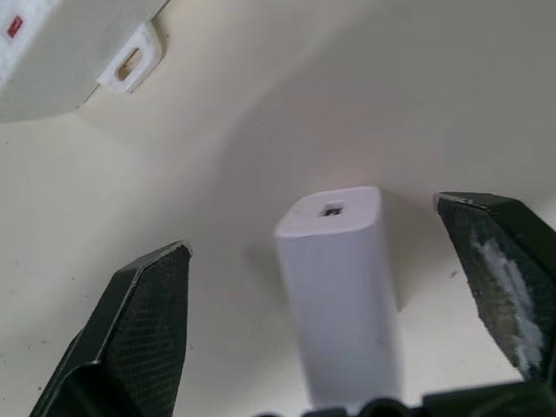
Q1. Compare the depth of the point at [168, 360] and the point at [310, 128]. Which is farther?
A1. point at [310, 128]

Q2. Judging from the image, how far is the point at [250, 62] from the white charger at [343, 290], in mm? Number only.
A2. 66

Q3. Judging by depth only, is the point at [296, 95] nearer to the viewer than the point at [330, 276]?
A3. no

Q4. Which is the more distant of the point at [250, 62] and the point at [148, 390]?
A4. point at [250, 62]

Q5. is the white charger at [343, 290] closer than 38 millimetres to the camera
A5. no

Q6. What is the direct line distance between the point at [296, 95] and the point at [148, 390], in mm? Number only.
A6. 80

